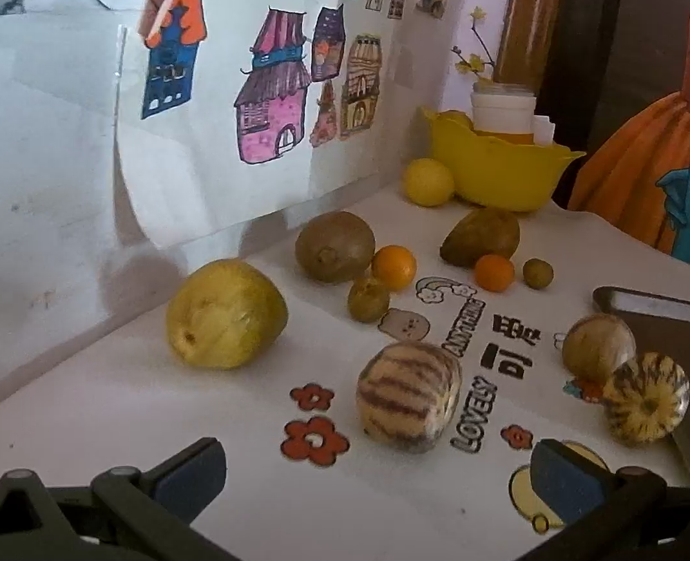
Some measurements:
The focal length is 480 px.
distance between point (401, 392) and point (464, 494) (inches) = 2.2
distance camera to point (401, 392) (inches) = 7.6
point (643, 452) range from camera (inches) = 8.9
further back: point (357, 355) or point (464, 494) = point (357, 355)
